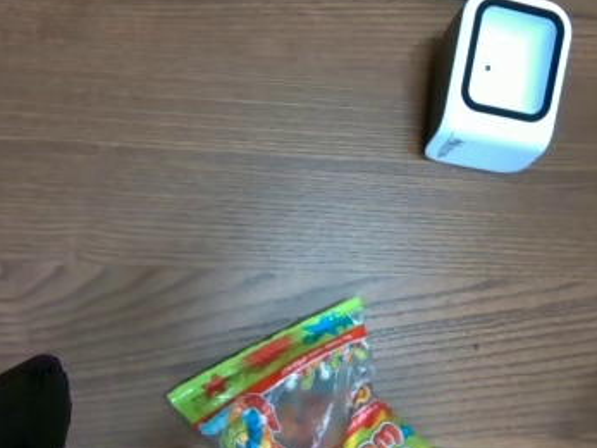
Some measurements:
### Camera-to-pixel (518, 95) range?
40.0 centimeters

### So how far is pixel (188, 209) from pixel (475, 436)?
27.5 centimeters

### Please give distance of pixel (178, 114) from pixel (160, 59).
4.8 centimeters

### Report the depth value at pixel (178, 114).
43.9 centimeters

